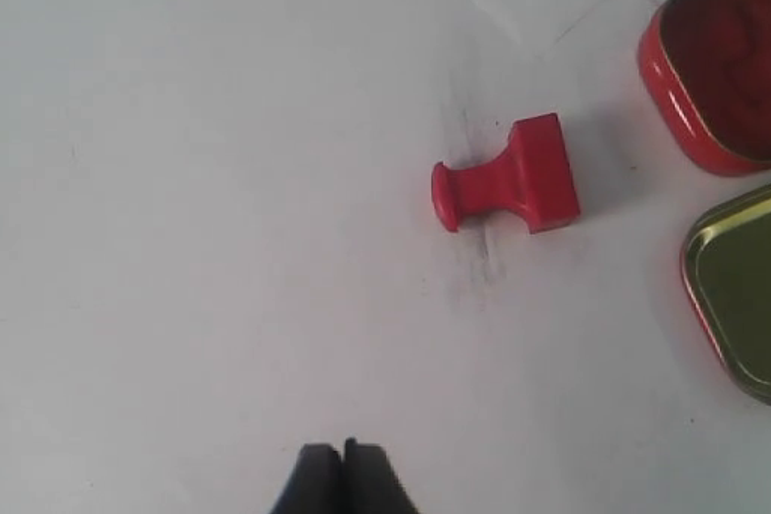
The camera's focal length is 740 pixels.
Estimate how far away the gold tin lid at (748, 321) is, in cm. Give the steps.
Physical size ≈ 8.1 cm
Endpoints: (748, 194), (748, 393)
Size in the image = 393 − 194 = 199 px
Distance from the camera = focal length × physical size ÷ size in the image = 740 × 8.1 ÷ 199 = 30.1 cm
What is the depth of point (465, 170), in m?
0.297
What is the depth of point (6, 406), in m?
0.286
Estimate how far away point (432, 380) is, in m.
0.292
